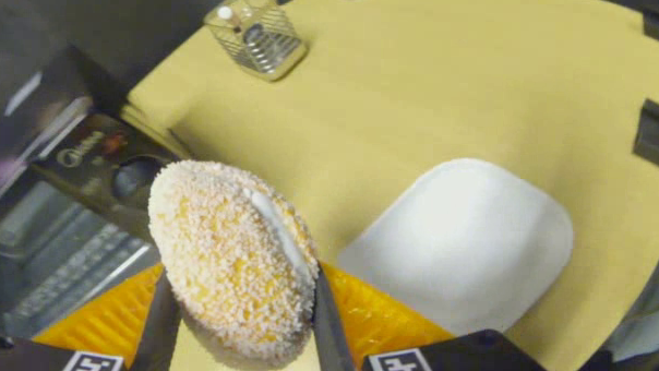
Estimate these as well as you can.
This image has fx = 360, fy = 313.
Q: how far apart the point at (x=444, y=295) and the point at (x=133, y=16)
I need it in millimetres.
A: 667 mm
Q: how far apart the point at (x=392, y=97) and the point at (x=433, y=184)
I need it in millimetres.
A: 123 mm
Q: how far apart the point at (x=399, y=285) and the point at (x=275, y=231)
I need it in millimetres.
A: 162 mm
